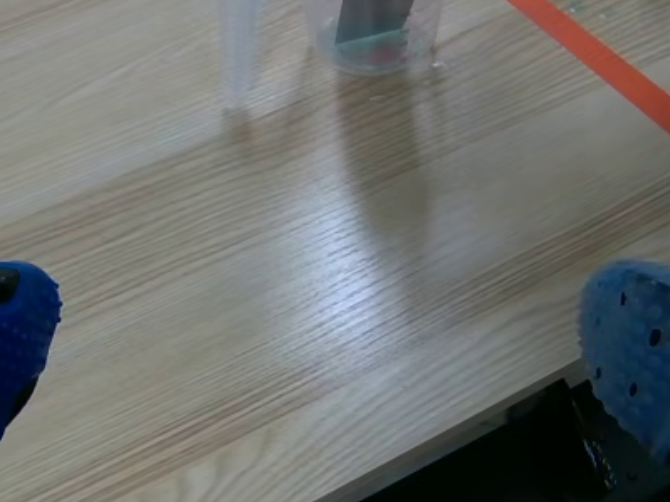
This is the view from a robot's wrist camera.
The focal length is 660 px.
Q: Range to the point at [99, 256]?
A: 32.5 centimetres.
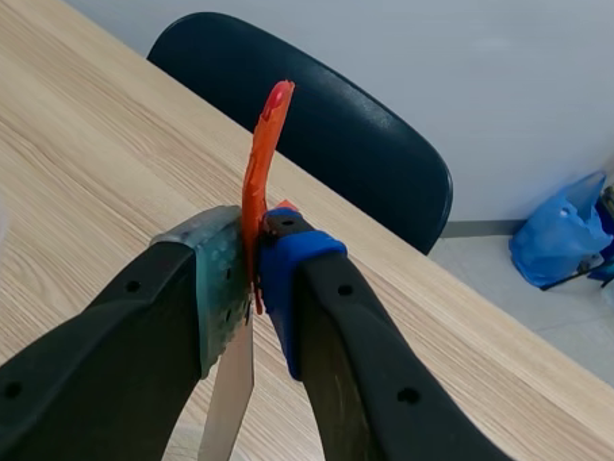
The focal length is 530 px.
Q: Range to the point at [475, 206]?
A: 175.0 centimetres.
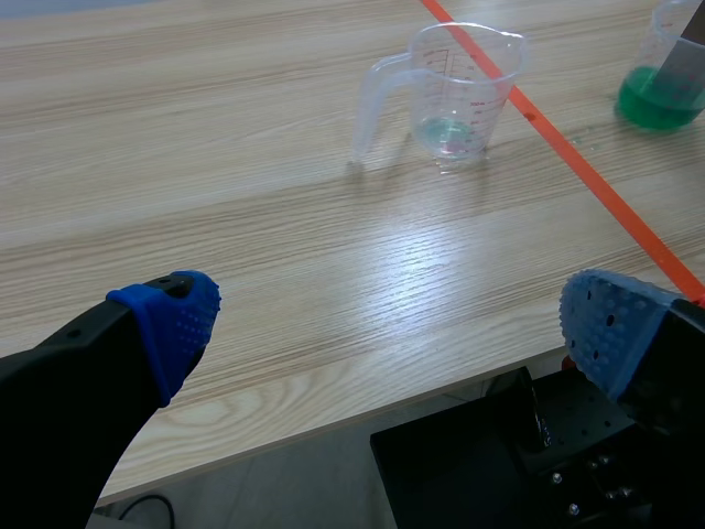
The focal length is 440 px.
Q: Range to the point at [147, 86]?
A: 45.3 centimetres.
